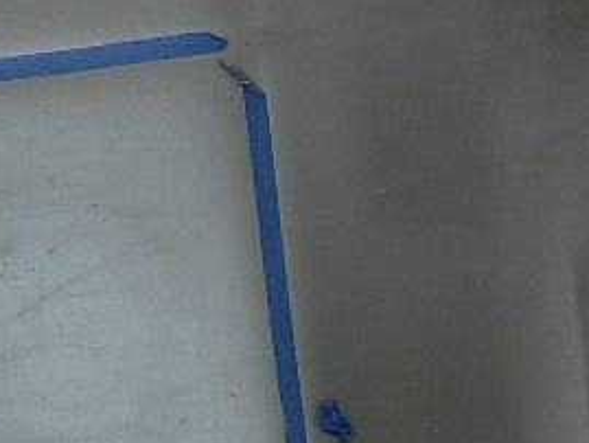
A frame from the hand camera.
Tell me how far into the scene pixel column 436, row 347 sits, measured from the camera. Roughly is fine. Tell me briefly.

From where the picture was taken, pixel column 436, row 347 is about 19 inches away.

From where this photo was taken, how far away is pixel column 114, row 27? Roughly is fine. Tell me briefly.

The range from the camera to pixel column 114, row 27 is 18 inches.

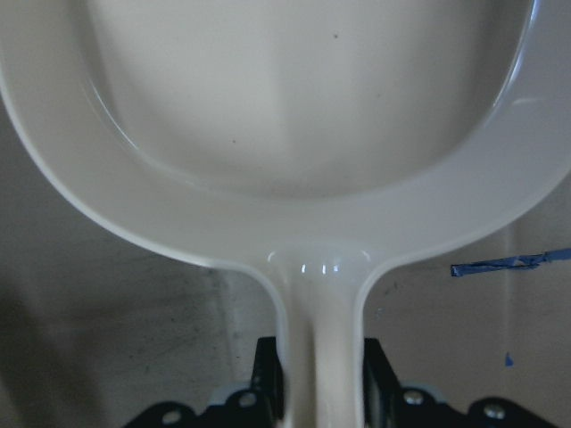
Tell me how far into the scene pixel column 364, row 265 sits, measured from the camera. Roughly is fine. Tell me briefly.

From where the picture was taken, pixel column 364, row 265 is about 6 inches away.

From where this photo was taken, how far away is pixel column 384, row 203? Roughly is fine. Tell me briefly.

The range from the camera to pixel column 384, row 203 is 8 inches.

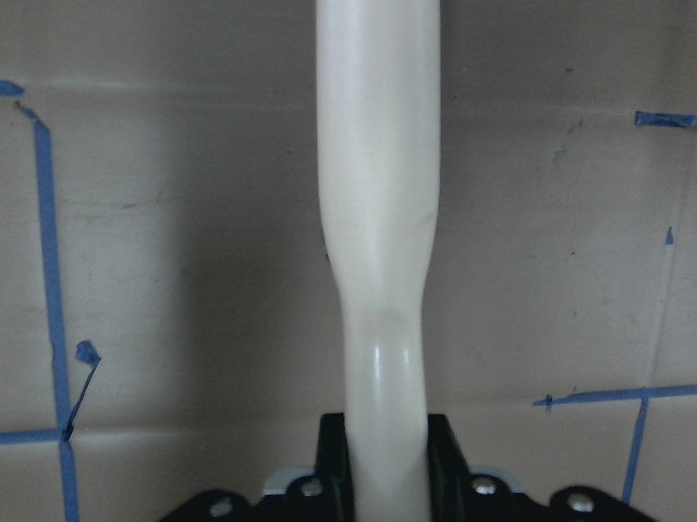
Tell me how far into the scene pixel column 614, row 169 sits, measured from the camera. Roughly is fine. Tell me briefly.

From where the picture was taken, pixel column 614, row 169 is about 16 inches away.

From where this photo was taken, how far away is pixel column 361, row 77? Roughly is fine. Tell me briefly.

The range from the camera to pixel column 361, row 77 is 6 inches.

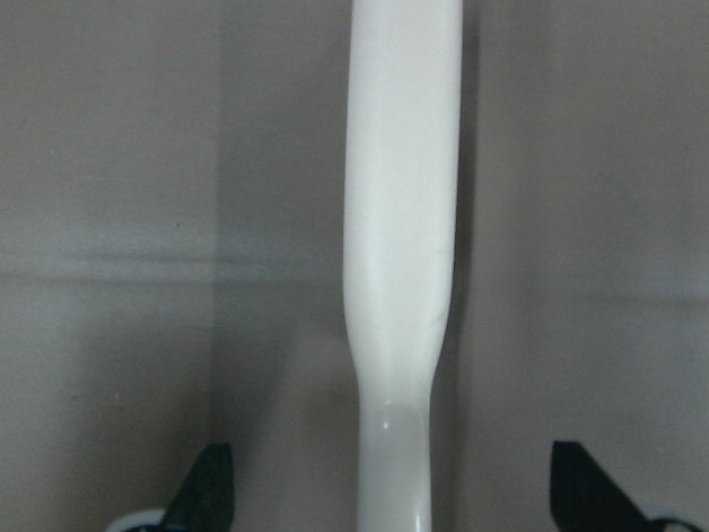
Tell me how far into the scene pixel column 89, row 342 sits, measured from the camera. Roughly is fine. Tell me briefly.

From where the picture was taken, pixel column 89, row 342 is about 9 inches away.

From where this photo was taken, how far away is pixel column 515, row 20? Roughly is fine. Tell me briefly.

The range from the camera to pixel column 515, row 20 is 9 inches.

